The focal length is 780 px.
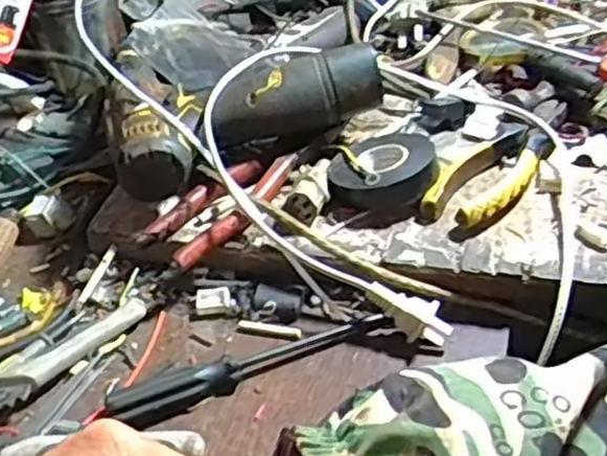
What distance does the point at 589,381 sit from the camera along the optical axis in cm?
34.6

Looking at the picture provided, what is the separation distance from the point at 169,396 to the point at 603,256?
0.898 feet

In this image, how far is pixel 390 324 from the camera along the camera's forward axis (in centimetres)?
48.5

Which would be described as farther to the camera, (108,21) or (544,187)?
(108,21)

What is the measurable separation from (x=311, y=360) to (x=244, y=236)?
100 millimetres

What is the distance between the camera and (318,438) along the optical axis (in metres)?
0.312

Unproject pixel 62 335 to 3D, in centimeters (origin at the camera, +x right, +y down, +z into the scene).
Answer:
(-15.2, 6.7, 48.8)

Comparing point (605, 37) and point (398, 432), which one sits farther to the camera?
point (605, 37)

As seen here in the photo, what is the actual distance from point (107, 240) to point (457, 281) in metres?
0.240

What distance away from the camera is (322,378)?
46.1 centimetres

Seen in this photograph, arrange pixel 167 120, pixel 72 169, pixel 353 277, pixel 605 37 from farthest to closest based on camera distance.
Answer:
pixel 605 37 > pixel 72 169 > pixel 167 120 > pixel 353 277

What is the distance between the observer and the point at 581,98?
587 millimetres

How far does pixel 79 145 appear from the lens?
65.8 centimetres

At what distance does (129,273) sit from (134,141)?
0.094 m

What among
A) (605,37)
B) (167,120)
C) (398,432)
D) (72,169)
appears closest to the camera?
(398,432)

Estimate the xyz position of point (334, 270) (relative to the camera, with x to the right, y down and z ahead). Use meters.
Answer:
(0.019, 0.026, 0.479)

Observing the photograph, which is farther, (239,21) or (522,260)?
(239,21)

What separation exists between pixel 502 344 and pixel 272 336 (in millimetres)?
143

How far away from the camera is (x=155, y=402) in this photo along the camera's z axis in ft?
1.422

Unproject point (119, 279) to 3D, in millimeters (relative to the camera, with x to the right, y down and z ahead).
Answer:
(-126, 35, 531)

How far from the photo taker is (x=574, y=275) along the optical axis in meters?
0.466

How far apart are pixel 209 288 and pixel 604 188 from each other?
27.7 centimetres

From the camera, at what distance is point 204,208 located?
545 mm
